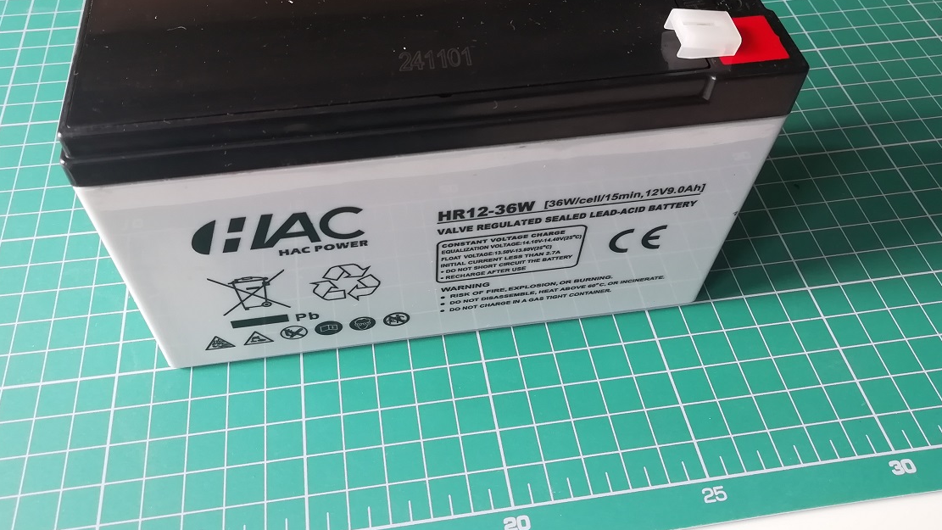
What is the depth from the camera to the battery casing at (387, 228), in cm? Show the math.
Opposite edges: (75, 193), (784, 121)
Actual size parallel to the image plane ≈ 19.3 cm
Size in pixels = √((784 − 75)² + (193 − 121)²) = 713 px
Focal length ≈ 790 px
Depth = focal length × actual size / size in pixels = 790 × 19.3 / 713 = 21.4 cm
